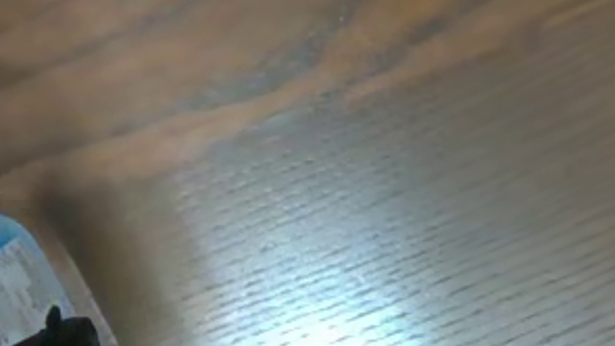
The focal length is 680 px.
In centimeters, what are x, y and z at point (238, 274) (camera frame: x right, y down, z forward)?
(-2.4, 3.7, 25.9)

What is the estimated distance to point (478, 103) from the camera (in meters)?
0.230

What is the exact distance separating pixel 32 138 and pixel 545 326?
197mm

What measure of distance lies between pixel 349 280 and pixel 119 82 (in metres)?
0.106

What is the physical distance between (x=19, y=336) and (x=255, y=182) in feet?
0.285

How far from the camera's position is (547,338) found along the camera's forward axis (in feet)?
0.816

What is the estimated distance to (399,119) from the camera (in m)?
0.236

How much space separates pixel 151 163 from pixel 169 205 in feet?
0.053

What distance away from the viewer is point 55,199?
261 mm

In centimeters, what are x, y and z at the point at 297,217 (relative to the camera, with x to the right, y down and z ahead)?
(-0.3, 1.6, 25.0)

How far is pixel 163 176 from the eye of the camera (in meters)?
0.253

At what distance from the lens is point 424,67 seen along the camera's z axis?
23.0 centimetres

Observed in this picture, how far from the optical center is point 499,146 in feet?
0.764

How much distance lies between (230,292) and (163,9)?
10.4 cm

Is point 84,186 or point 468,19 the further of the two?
point 84,186

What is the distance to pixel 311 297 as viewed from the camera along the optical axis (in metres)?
0.258

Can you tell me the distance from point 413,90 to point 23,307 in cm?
14.7

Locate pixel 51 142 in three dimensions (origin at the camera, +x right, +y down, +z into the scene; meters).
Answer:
(-0.087, -0.011, 0.256)

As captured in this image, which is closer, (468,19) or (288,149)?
(468,19)

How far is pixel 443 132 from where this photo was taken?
0.235 m
